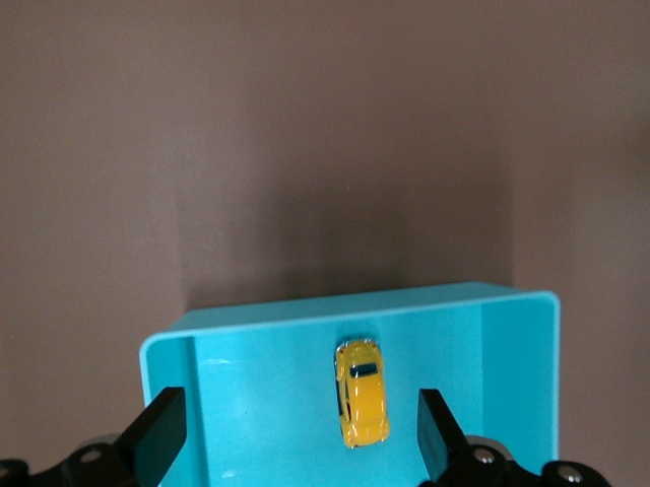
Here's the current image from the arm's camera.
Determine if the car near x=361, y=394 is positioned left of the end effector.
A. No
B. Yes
A. No
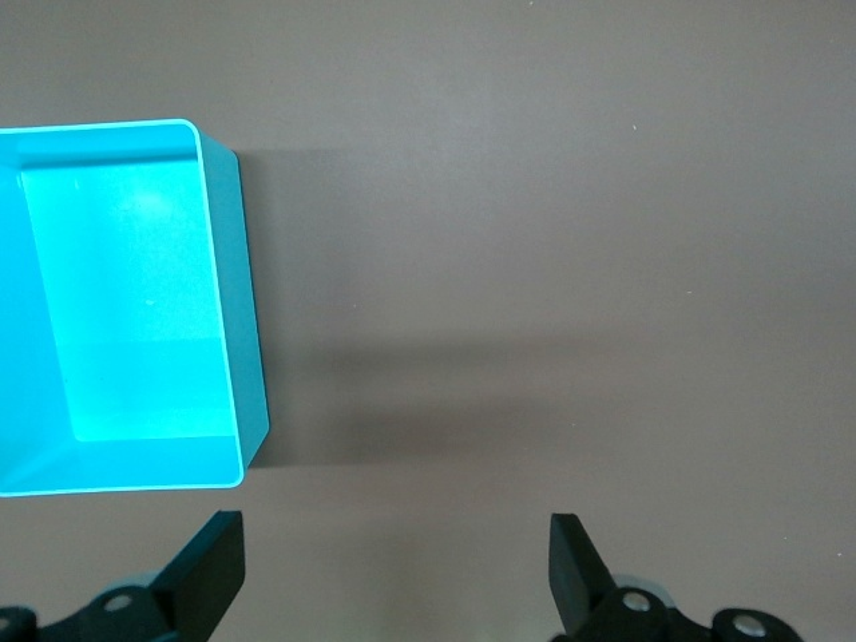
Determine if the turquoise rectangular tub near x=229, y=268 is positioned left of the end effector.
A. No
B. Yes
B. Yes
